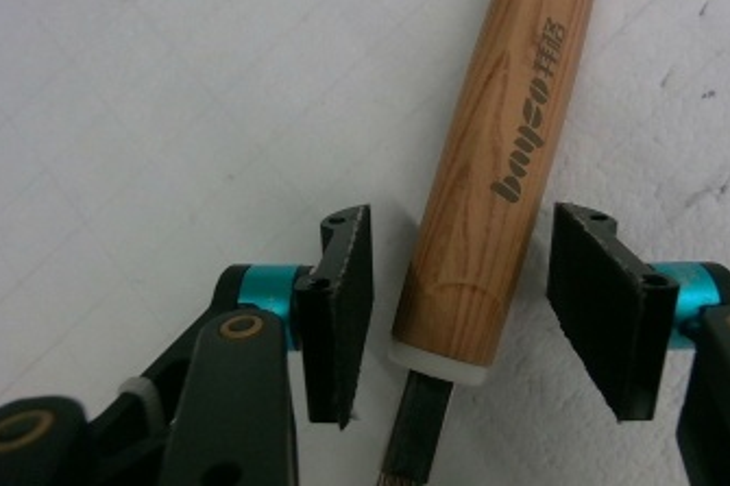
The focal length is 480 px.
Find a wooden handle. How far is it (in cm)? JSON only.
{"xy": [502, 140], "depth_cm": 9.8}
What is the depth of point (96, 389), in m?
0.123
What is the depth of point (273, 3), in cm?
12.8
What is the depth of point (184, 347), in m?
0.069
